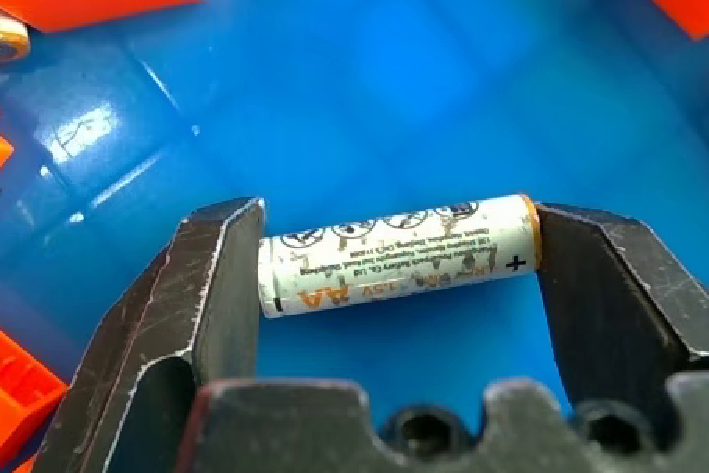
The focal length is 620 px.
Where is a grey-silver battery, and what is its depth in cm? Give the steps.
Pixel: (399, 253)
Edge pixels: (391, 216), (405, 295)
Apparent span = sqrt((405 - 391)^2 + (295 - 216)^2) = 80 px
Physical span ≈ 1.4 cm
Depth = focal length * physical span / apparent span = 620 * 1.4 / 80 = 10.8 cm
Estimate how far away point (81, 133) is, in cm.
11.7
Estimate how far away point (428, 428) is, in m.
0.060
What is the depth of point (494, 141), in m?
0.117
